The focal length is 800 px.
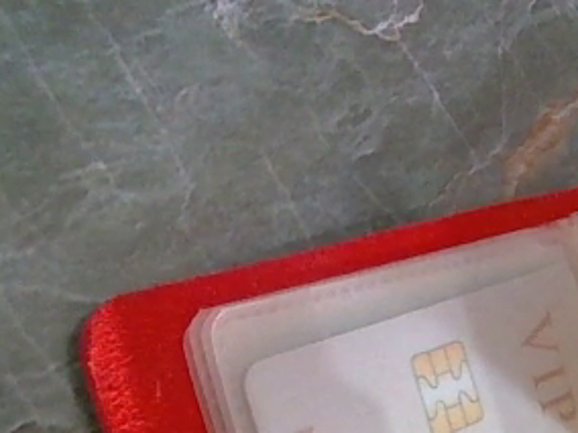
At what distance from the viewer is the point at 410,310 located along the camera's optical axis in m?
0.103

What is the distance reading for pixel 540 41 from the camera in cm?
13.8

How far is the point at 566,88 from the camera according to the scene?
0.139 metres

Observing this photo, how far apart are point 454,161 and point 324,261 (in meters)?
0.032

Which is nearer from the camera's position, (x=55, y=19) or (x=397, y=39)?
(x=55, y=19)

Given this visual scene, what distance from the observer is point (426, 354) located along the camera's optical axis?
0.102 metres

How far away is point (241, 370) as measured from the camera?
0.092m

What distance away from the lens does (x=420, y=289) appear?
0.105 m

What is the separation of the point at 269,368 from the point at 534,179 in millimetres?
61

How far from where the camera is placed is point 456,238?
4.40 inches

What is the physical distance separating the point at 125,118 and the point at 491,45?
63 mm

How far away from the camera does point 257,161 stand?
0.108 m

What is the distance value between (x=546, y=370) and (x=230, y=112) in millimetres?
56

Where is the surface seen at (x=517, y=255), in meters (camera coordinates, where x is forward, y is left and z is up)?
(0.113, -0.033, -0.006)

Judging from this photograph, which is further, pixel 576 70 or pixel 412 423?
pixel 576 70

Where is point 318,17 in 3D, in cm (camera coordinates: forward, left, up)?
(11.8, -0.5, 2.8)

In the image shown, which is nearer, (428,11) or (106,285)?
(106,285)

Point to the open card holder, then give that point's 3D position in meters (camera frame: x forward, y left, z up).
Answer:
(151, 421), at (0.088, 0.015, -0.023)
